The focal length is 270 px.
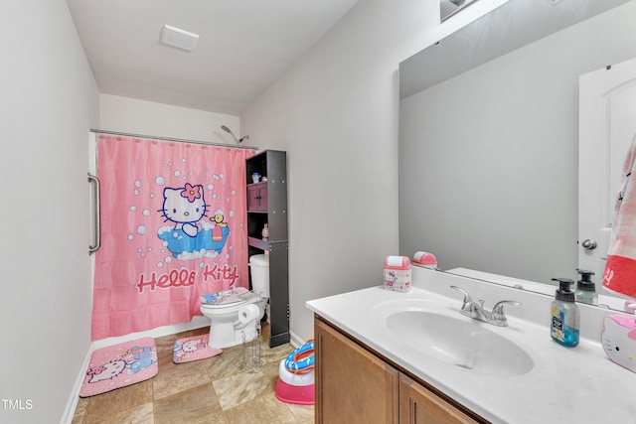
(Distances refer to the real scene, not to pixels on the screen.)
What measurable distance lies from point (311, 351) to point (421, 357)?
117cm

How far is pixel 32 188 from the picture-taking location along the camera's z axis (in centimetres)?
110

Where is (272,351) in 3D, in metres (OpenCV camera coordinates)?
(-0.37, 1.15, 2.27)

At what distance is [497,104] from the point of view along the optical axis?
1.05m

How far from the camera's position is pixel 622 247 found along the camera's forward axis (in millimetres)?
525

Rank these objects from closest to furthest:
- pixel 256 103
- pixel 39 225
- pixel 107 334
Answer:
1. pixel 39 225
2. pixel 107 334
3. pixel 256 103

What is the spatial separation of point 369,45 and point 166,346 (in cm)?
278

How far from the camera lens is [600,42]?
0.83 m

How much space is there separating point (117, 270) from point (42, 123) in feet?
4.91

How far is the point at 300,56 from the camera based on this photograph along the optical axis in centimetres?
222

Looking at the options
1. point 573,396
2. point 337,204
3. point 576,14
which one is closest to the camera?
point 573,396

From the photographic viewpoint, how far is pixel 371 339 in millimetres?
854

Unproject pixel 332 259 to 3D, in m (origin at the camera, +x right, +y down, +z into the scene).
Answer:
(0.10, 0.33, 1.91)

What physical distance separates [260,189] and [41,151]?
4.98 ft

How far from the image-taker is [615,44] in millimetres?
805

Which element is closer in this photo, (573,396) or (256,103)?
(573,396)

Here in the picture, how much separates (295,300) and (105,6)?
238 cm

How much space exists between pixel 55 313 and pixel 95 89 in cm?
226

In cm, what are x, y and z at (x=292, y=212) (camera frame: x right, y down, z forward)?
(-22, 1, 238)

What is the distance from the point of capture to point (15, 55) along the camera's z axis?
984 mm

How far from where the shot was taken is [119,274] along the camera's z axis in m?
2.33

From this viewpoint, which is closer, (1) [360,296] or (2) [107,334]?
(1) [360,296]

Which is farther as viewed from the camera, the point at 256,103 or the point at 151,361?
the point at 256,103
